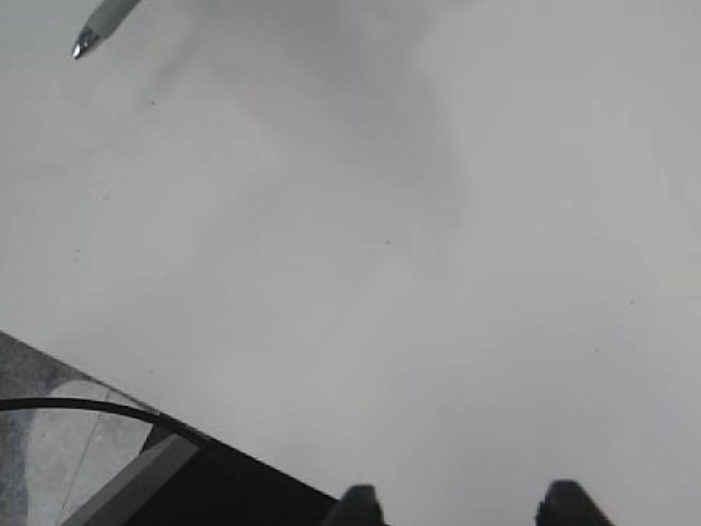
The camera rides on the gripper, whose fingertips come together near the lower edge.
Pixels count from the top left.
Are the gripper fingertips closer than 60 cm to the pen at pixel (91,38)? Yes.
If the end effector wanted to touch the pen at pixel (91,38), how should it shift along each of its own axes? 17.7 cm to the left, 5.3 cm up and 32.2 cm forward.
